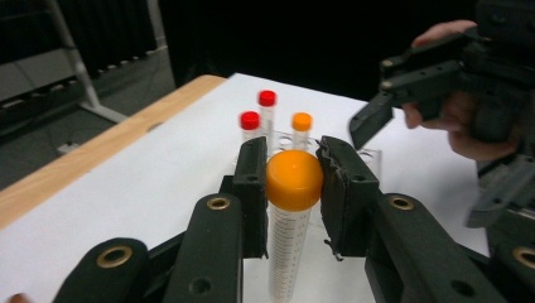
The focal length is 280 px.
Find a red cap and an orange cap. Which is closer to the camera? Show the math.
Red cap: at (266, 96), depth ≈ 30.7 cm
Orange cap: at (294, 179), depth ≈ 9.1 cm
Depths: 9.1 < 30.7
Closer: orange cap
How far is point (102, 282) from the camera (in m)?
0.050
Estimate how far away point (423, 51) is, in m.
0.197
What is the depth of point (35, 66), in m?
1.392
